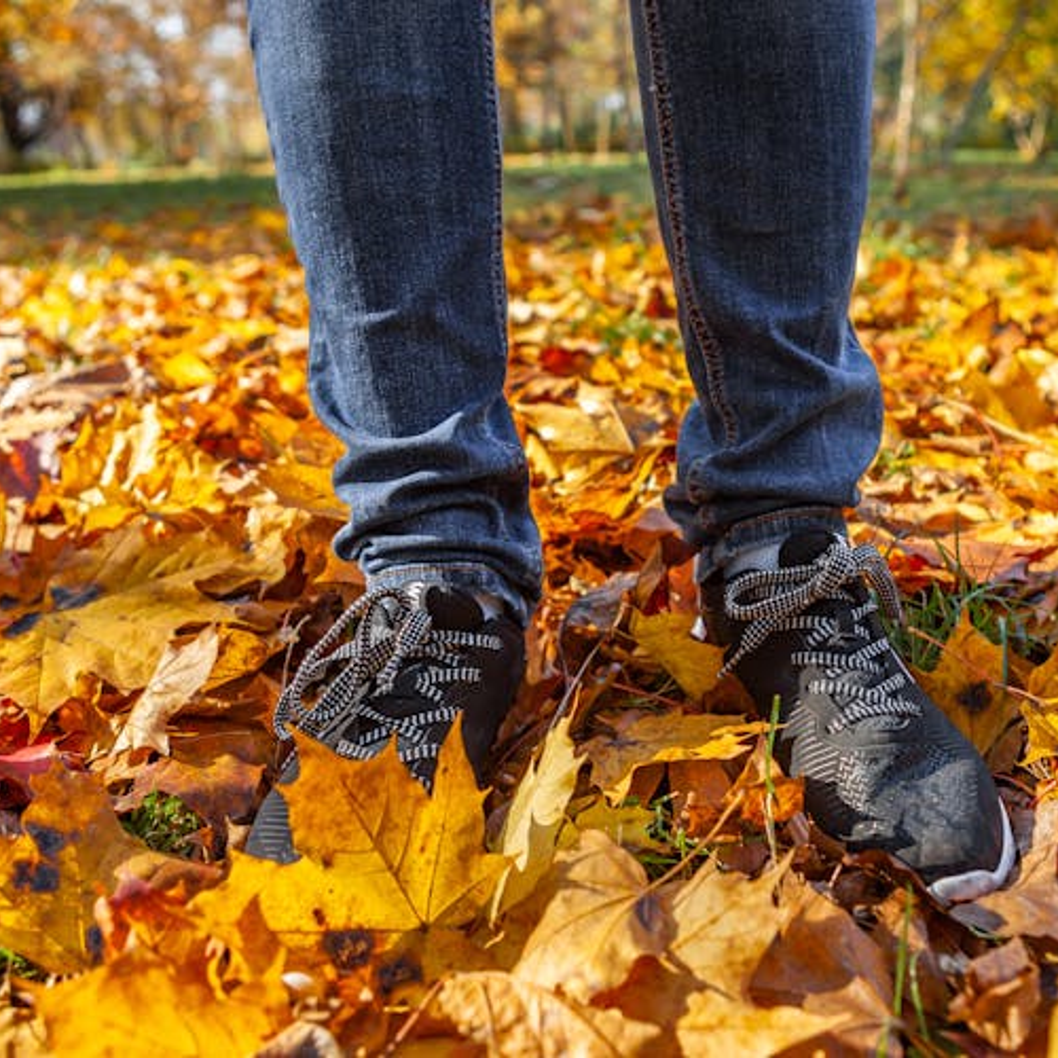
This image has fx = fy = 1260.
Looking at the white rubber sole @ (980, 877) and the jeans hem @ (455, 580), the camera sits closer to the white rubber sole.
